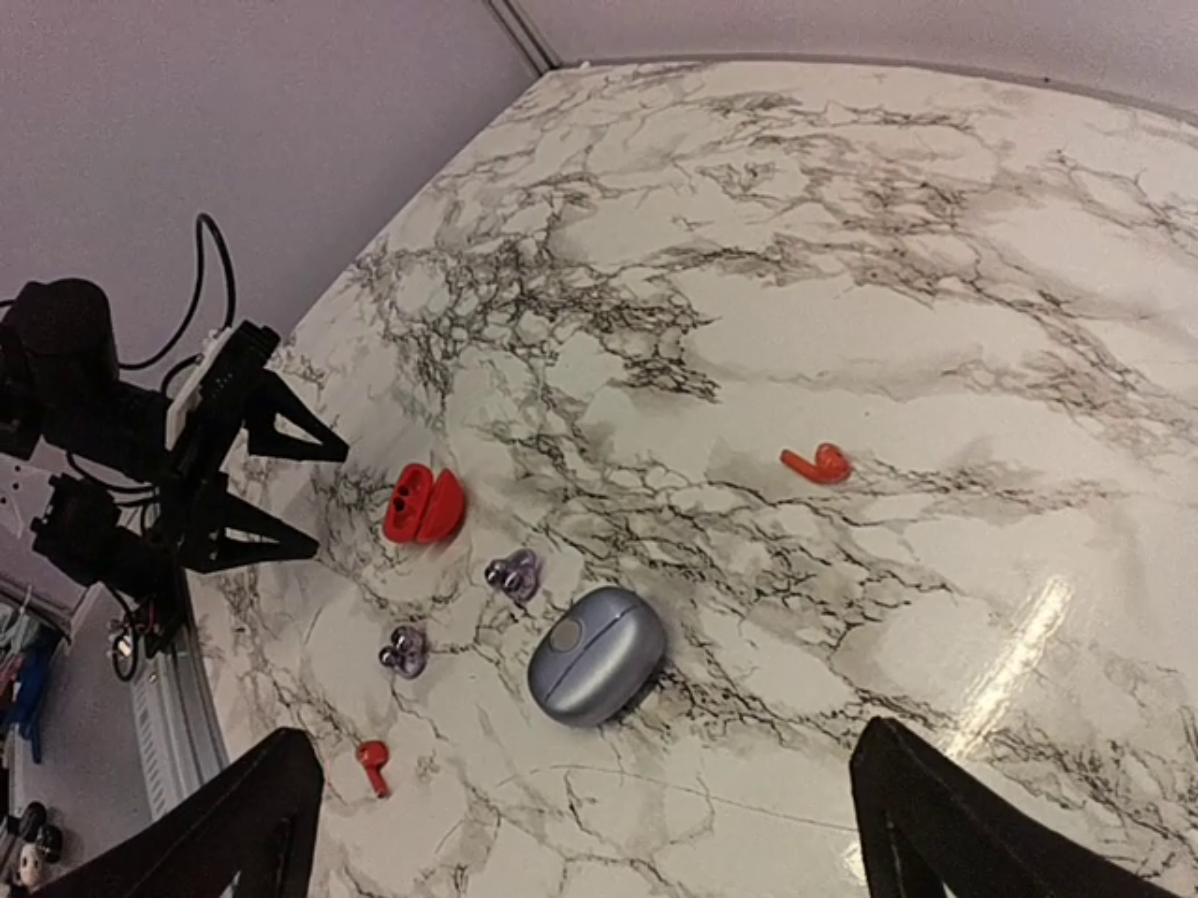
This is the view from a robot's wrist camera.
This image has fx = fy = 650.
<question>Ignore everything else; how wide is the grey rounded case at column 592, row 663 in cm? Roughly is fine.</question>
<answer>6 centimeters.</answer>
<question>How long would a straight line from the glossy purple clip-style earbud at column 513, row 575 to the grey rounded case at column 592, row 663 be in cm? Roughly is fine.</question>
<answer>9 centimeters.</answer>
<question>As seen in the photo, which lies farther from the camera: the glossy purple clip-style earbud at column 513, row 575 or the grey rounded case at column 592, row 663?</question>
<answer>The glossy purple clip-style earbud.</answer>
